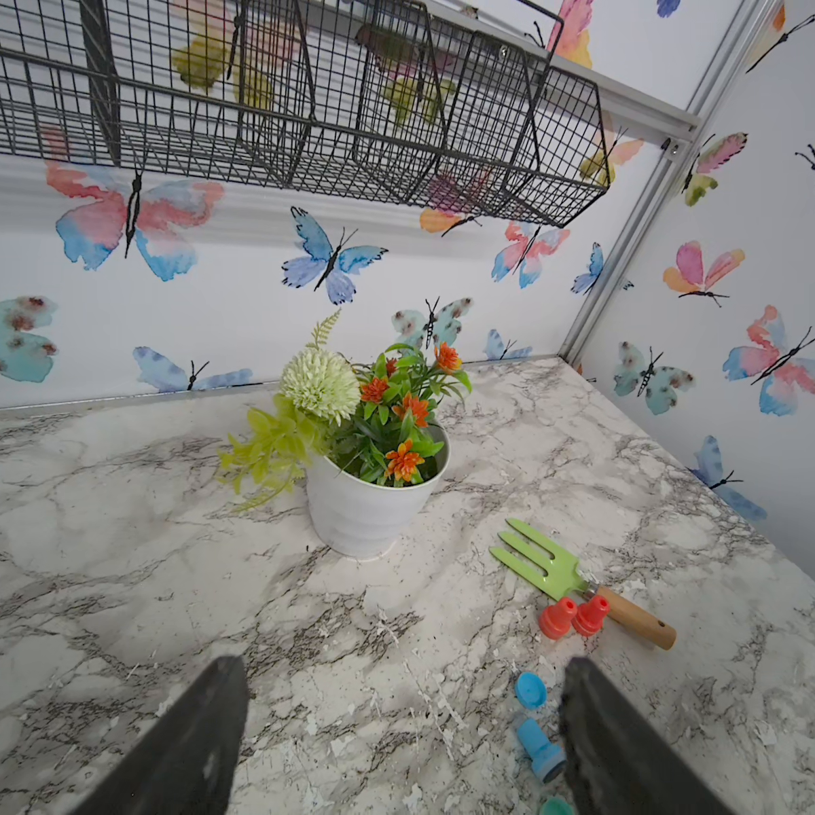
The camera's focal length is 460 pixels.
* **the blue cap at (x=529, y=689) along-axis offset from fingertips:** 188 mm.
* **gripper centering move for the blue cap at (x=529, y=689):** Right 113 mm, down 284 mm.
